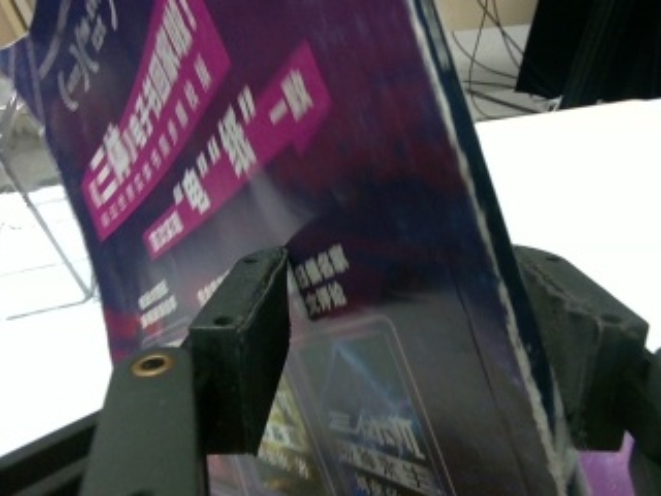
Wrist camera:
- Note to self: check how much farther the spot at pixel (610, 38) is from the camera than the spot at pixel (271, 362).
- It's 1.173m farther away.
- I need the depth offset of the spot at pixel (628, 102) relative to the spot at pixel (331, 203), please.
- The spot at pixel (628, 102) sits 0.397m further back.
- Roughly how much farther back than the spot at pixel (341, 315) is the spot at pixel (585, 65)?
- Approximately 1.242m.
- How far is it from the spot at pixel (585, 65) over to the spot at pixel (271, 362)?
- About 1.612m.
